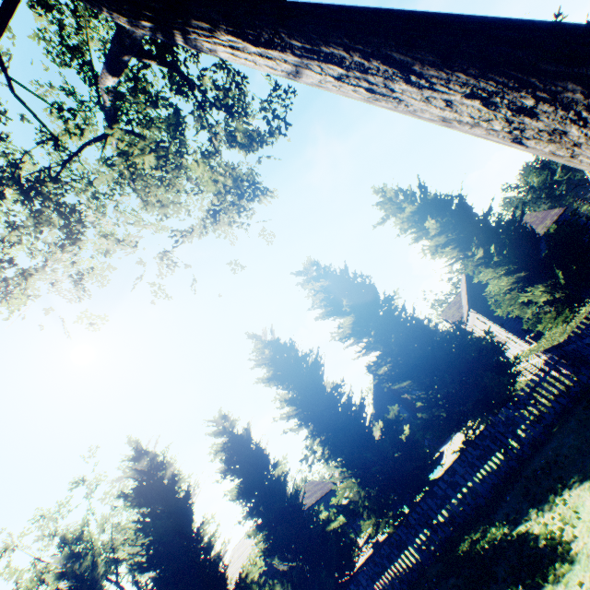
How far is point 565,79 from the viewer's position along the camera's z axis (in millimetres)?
1386

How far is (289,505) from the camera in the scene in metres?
13.4

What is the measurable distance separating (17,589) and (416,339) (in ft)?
134

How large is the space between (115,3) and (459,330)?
42.3 feet

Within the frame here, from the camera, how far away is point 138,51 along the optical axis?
5.36 m

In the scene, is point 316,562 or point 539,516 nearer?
point 539,516

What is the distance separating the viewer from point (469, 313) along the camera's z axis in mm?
36594

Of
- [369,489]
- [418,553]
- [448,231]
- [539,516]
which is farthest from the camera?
[448,231]

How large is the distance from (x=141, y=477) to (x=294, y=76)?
20.3m

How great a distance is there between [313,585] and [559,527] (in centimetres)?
1040

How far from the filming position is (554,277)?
41.9 feet

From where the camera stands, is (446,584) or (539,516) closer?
(539,516)

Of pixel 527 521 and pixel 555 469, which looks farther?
pixel 555 469

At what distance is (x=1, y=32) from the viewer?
5.08 metres

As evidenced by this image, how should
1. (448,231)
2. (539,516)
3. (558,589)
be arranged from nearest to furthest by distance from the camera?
1. (558,589)
2. (539,516)
3. (448,231)

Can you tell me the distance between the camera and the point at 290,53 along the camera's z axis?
235 centimetres

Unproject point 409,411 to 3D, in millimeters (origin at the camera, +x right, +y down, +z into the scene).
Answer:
(14590, 14824, 37500)

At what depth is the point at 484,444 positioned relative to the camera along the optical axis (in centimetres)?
969

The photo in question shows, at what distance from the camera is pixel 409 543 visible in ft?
32.2

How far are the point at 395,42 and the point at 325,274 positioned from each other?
43.6ft

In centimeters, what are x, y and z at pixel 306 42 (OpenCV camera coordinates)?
(9, -191, 223)

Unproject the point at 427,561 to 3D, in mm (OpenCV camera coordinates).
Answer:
(4257, 8587, 9492)

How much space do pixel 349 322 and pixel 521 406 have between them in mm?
6716
